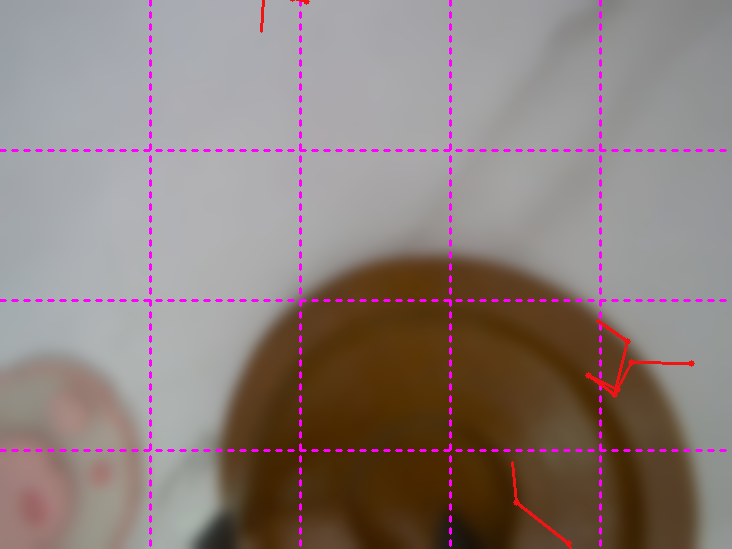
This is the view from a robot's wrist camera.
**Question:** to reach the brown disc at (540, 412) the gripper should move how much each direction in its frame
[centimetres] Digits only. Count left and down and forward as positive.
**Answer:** [-4.9, -3.1, 0.7]

